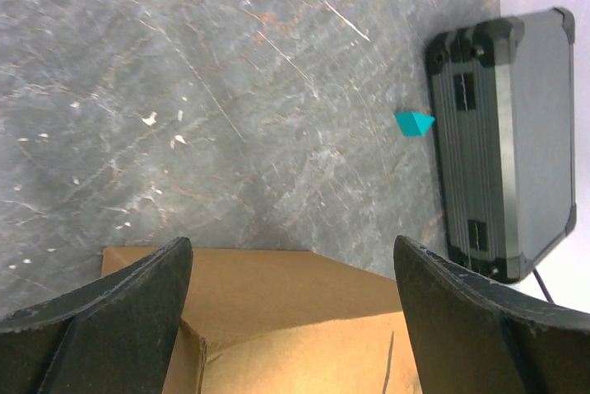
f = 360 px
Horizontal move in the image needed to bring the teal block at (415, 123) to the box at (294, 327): left.
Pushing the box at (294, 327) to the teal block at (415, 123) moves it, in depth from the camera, farther
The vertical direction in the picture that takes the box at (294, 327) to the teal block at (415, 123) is up.
